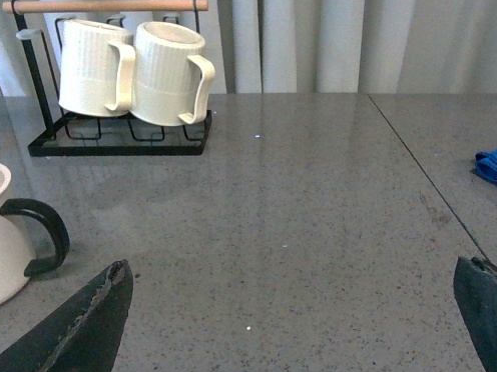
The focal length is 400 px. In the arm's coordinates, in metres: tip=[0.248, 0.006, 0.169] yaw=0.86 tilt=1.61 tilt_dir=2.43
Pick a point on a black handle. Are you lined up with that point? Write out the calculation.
Black handle: at (31, 208)
Where the gripper would land if lowered straight down: below the picture
Offset right in the picture ≈ -0.164 m
Offset up in the picture ≈ 0.160 m
Picture right, in the arm's axes = (cos(yaw), sin(yaw)) = (cos(0.86), sin(0.86)) = (0.652, 0.758)
Picture up, in the arm's axes = (-sin(yaw), cos(yaw)) = (-0.758, 0.652)
Move = offset right · picture right + offset up · picture up = -0.164 · (0.652, 0.758) + 0.160 · (-0.758, 0.652) = (-0.228, -0.020) m
Target = tip + move = (0.248, 0.006) + (-0.228, -0.020) = (0.020, -0.014) m
Length of the move = √((-0.228)² + (-0.020)²) = 0.229 m
Lined up (within 0.02 m)? 0.229 ≥ 0.02, so no
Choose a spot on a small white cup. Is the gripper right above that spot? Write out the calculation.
Small white cup: at (173, 76)
Where the gripper would land if lowered straight down: below the picture
Offset right in the picture ≈ -0.092 m
Offset up in the picture ≈ 0.359 m
Picture right, in the arm's axes = (cos(yaw), sin(yaw)) = (cos(0.86), sin(0.86)) = (0.652, 0.758)
Picture up, in the arm's axes = (-sin(yaw), cos(yaw)) = (-0.758, 0.652)
Move = offset right · picture right + offset up · picture up = -0.092 · (0.652, 0.758) + 0.359 · (-0.758, 0.652) = (-0.332, 0.164) m
Target = tip + move = (0.248, 0.006) + (-0.332, 0.164) = (-0.084, 0.170) m
Length of the move = √((-0.332)² + 0.164²) = 0.370 m
Lined up (within 0.02 m)? 0.370 ≥ 0.02, so no
